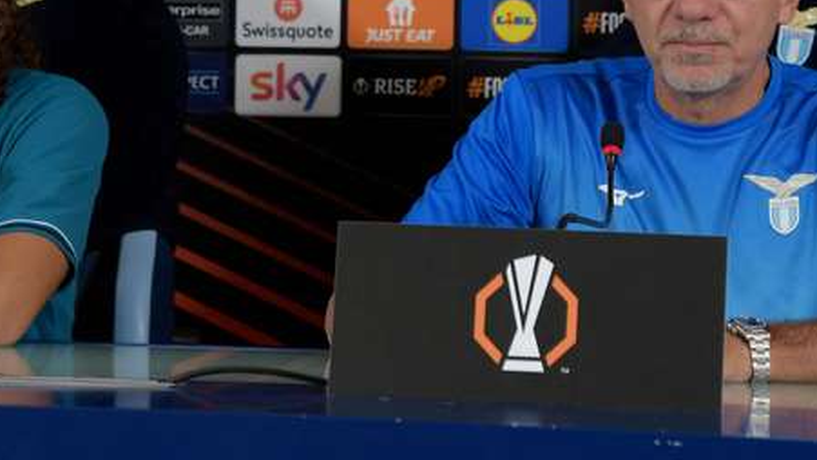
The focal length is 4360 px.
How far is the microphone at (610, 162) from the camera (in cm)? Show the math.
Edge pixels: (614, 121), (563, 229)
Real span across the line of sight ~ 9.2 cm
Apparent span = sqrt((614 - 563)**2 + (229 - 121)**2) = 119 px
Distance from the camera = focal length * real span / apparent span = 4360 * 9.2 / 119 = 337.1 cm
